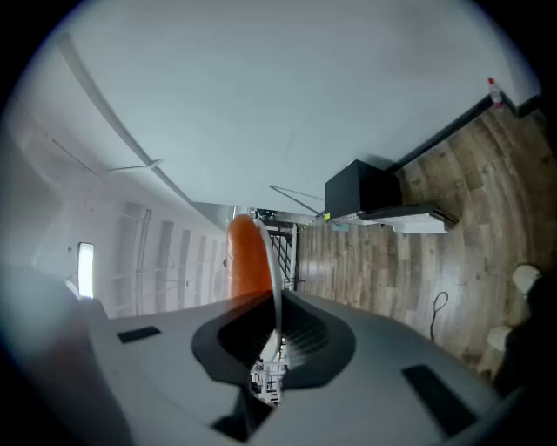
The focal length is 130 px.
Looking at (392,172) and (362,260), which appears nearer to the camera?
(392,172)

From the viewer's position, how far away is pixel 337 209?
91.6 centimetres

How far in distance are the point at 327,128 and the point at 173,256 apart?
4750 millimetres

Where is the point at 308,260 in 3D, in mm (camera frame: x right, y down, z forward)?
(556, 700, 2424)

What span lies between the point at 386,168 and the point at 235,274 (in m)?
1.266

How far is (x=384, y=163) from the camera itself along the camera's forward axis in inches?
31.39

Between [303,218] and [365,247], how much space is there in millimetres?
1831

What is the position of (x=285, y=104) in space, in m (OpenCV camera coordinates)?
(0.033, -0.596, 0.522)

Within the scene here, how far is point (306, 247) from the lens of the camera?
8.398 ft

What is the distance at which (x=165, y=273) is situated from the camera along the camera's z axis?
9.570ft

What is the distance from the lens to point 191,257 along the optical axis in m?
4.562

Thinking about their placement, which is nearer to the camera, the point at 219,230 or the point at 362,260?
the point at 362,260

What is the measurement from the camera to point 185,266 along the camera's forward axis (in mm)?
4046

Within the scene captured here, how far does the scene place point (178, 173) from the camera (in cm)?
112.7

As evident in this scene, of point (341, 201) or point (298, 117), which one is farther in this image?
point (341, 201)

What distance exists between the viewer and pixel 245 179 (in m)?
1.247

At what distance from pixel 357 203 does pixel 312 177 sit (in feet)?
1.757

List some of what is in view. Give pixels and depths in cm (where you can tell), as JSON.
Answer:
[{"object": "plate", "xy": [277, 280]}, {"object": "carrot", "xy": [247, 260], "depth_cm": 10.9}]
